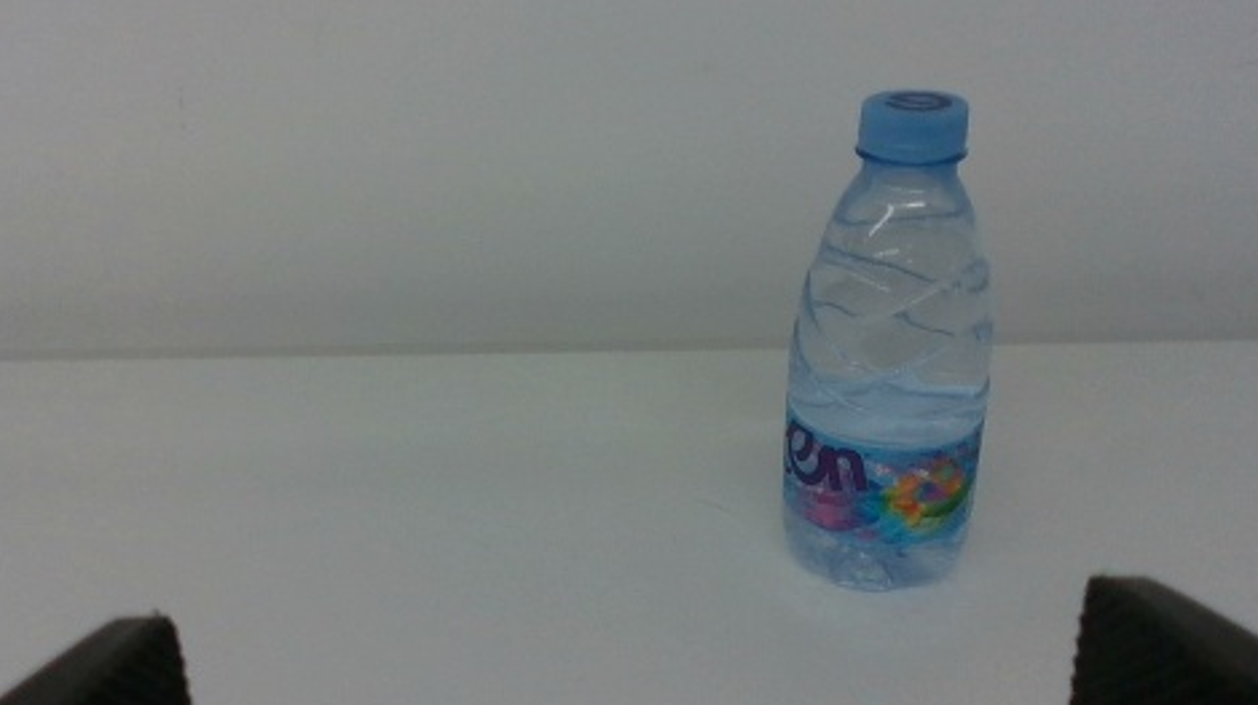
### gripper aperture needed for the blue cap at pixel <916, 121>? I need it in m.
0.031 m

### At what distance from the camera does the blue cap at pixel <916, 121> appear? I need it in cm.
35.5 cm

